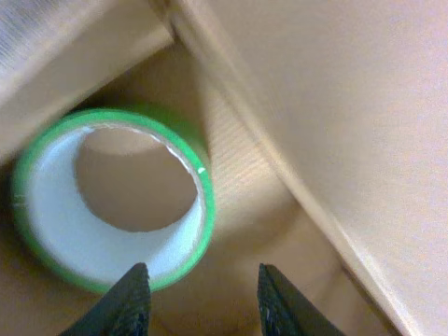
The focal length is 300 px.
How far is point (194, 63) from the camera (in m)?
0.166
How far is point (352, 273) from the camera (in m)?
0.210
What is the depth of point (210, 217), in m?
0.136
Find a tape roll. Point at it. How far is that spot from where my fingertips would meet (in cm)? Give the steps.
Where the fingertips would meet: pixel (204, 278), depth ≈ 9.5 cm
Tape roll: pixel (91, 251), depth ≈ 16.2 cm
Forward = object depth - fingertip depth = 16.2 - 9.5 = 6.7 cm
Right of the fingertips ≈ -6.1 cm
Down from the fingertips ≈ 1.1 cm
Straight-line distance = √(forward² + right² + down²) = √(6.7² + (-6.1)² + 1.1²) = 9.1 cm
